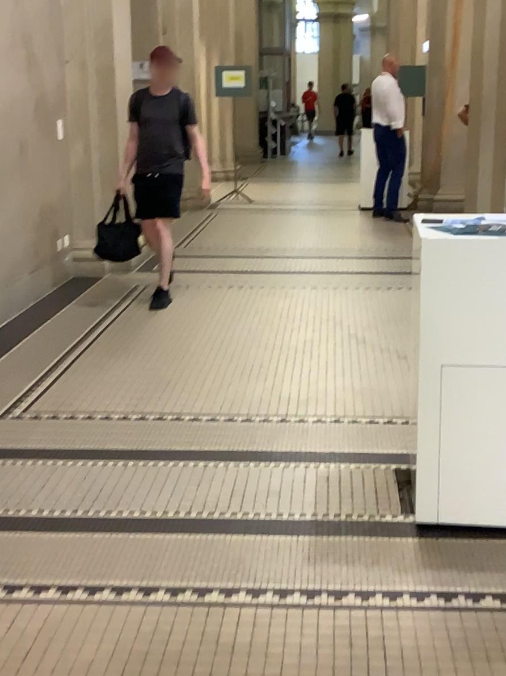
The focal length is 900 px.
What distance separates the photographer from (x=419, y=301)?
287 cm

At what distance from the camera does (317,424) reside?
4102 millimetres

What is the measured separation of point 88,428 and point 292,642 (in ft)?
6.10

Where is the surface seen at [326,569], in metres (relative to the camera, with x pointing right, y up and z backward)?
(0.23, -0.71, -2.85)

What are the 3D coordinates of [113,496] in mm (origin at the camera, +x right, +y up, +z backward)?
(-507, -577, -3393)

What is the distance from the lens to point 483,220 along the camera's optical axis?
296 cm

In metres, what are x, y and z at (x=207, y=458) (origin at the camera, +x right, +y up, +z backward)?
(-0.18, -0.49, -3.74)

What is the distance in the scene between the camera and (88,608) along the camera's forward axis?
8.81ft

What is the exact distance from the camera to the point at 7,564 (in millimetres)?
2924

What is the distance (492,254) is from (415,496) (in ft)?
2.84

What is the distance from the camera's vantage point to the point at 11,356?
5092mm

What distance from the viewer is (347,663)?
7.86 feet

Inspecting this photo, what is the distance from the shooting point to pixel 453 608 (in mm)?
2613

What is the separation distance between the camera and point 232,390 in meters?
4.55
